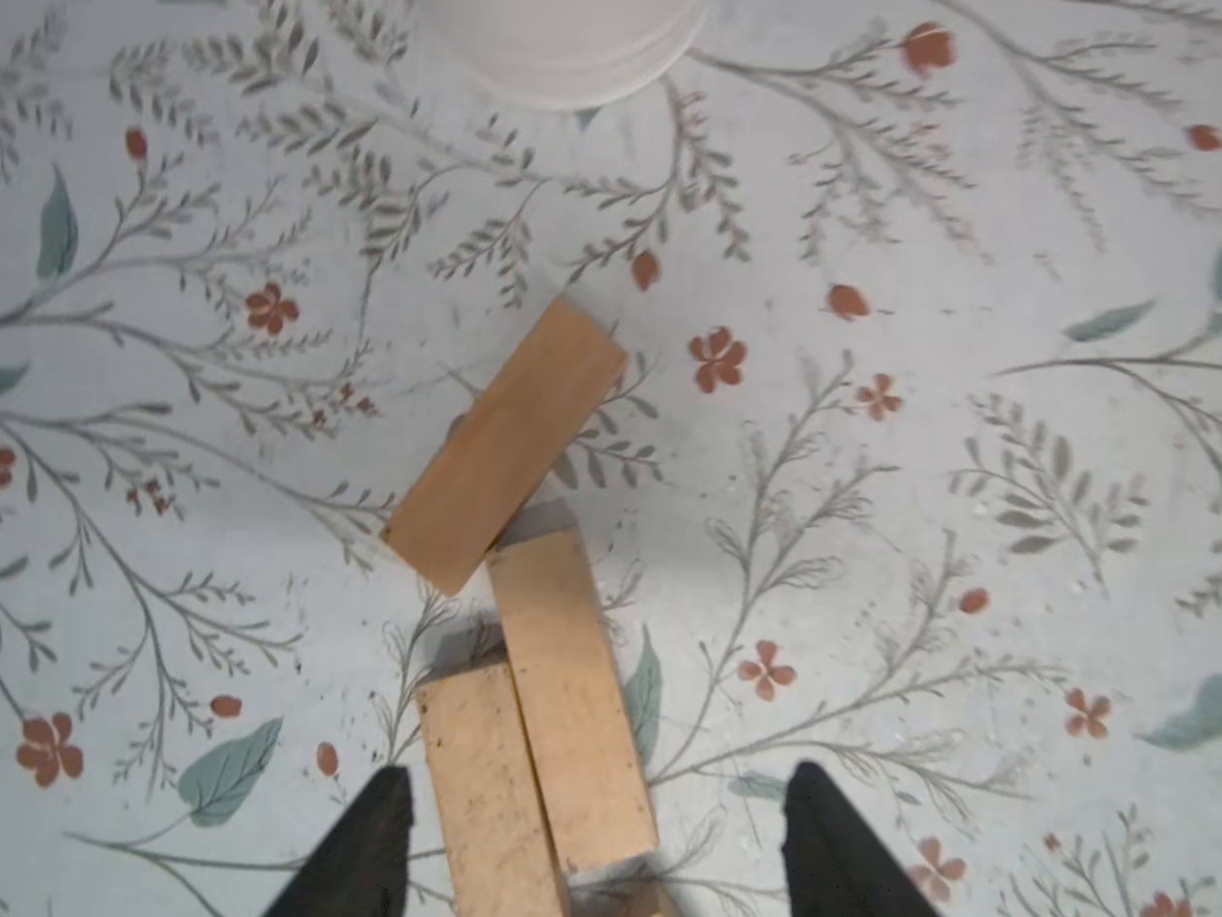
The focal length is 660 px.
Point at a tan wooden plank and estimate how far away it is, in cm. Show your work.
Pixel: (511, 889)
Opposite edges: (446, 852), (547, 830)
Size in the image = √((547 - 446)² + (852 - 830)²) = 103 px
Physical size ≈ 2.5 cm
Depth = focal length · physical size / size in the image = 660 · 2.5 / 103 = 16.0 cm
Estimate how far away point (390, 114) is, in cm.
19.2
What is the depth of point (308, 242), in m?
0.189
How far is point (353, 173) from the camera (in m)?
0.191
